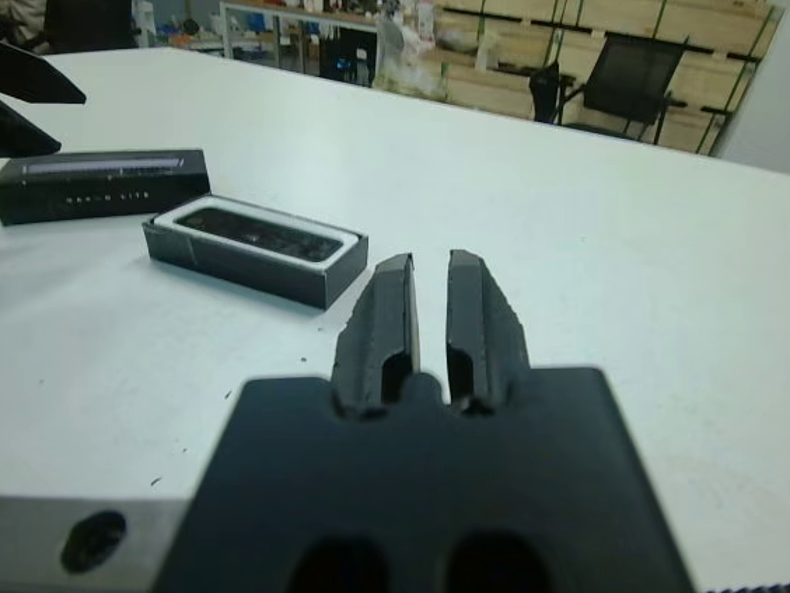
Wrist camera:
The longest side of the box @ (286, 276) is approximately 4.5 in.
